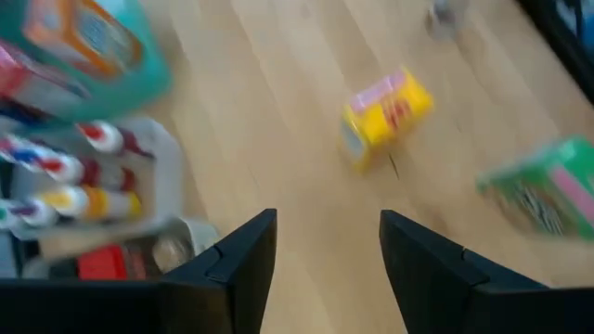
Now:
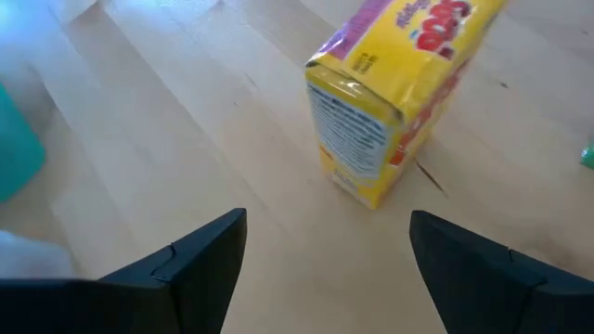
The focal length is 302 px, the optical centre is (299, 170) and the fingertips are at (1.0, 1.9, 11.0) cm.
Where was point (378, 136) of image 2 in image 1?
[361, 148]
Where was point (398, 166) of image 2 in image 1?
[374, 158]
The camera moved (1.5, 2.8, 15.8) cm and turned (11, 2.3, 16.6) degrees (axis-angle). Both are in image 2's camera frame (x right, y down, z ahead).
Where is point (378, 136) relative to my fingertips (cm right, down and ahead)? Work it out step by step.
Same point in image 1: (361, 148)
Lens distortion: small
With the camera's turn undone = (361, 148) rotated by (-11, -2.3, -16.6) degrees = (348, 190)
Disparity in y = 190 − 136 = 54 px
Pixels from centre = 190 − 170 = 20 px
Depth = (focal length × move down − pixels from centre × move ahead) / disparity = (302 × 2.8 − 20 × 15.8) / 54 = (845.6 − 316) / 54 = 529.6 / 54 = 9.8 cm
Right of the camera = (x − centre x) × depth / focal length = (378 − 299) × 9.8 / 302 = 2.6 cm
Down from the camera = (y − centre y) × depth / focal length = (136 − 170) × 9.8 / 302 = -1.1 cm
From the fingertips = (right, down, depth) − fingertips = (2.6, -1.1, 9.8) − (1.0, 1.9, 11.0) = (1.6, -3.0, -1.2) cm
Between the fingers? no
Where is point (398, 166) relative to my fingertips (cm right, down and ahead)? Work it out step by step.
Same point in image 1: (374, 158)
Lens distortion: small
With the camera's turn undone = (374, 158) rotated by (-11, -2.3, -16.6) degrees = (363, 196)
Disparity in x = 363 − 398 = -35 px
Pixels from centre = 363 − 299 = 64 px
Depth = (focal length × move right − pixels from centre × move ahead) / disparity = (302 × 1.5 − 64 × 15.8) / (-35) = (453 − 1011.2) / (-35) = -558.2 / (-35) = 15.9 cm
Right of the camera = (x − centre x) × depth / focal length = (398 − 299) × 15.9 / 302 = 5.2 cm
Down from the camera = (y − centre y) × depth / focal length = (166 − 170) × 15.9 / 302 = -0.2 cm
From the fingertips = (right, down, depth) − fingertips = (5.2, -0.2, 15.9) − (1.0, 1.9, 11.0) = (4.2, -2.1, 4.9) cm
Between the fingers? no
